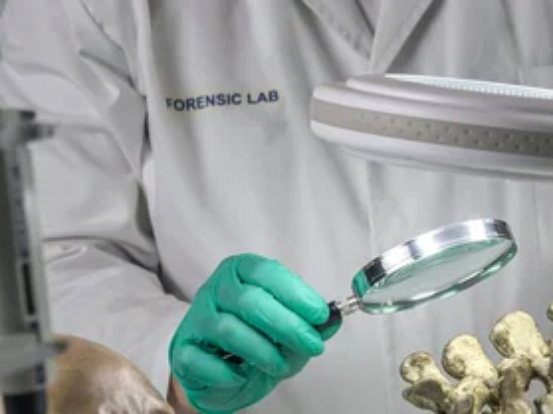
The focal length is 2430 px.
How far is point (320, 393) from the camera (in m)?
2.065
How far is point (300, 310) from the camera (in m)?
1.655
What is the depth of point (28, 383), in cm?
113.1
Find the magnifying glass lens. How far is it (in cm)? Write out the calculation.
Pixel: (437, 274)
Edges: (363, 304), (512, 246)
Span in pixels = √((512 − 363)² + (304 − 246)²) = 160 px
True span ≈ 10.1 cm
Distance from the camera = focal length × true span / span in pixels = 2430 × 10.1 / 160 = 153.4 cm
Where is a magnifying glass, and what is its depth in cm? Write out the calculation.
Pixel: (423, 270)
Edges: (224, 357), (510, 230)
Span in pixels = √((510 − 224)² + (357 − 230)²) = 313 px
True span ≈ 19.4 cm
Distance from the camera = focal length × true span / span in pixels = 2430 × 19.4 / 313 = 150.6 cm
